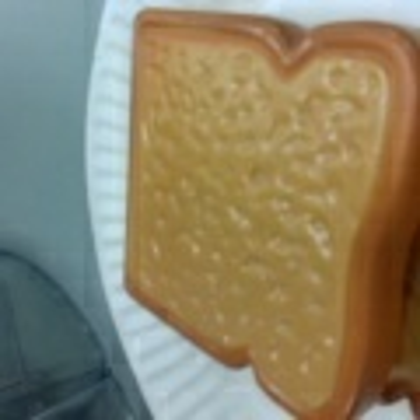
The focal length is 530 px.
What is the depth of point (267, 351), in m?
0.120
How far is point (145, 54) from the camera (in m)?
0.134
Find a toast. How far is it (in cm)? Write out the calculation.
Position in the image: (264, 218)
Edge pixels: (273, 19), (273, 397)
Apparent size = 397 - 19 = 378 px
Actual size ≈ 8.1 cm
Depth = focal length · actual size / apparent size = 530 · 8.1 / 378 = 11.4 cm
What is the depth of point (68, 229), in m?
0.257
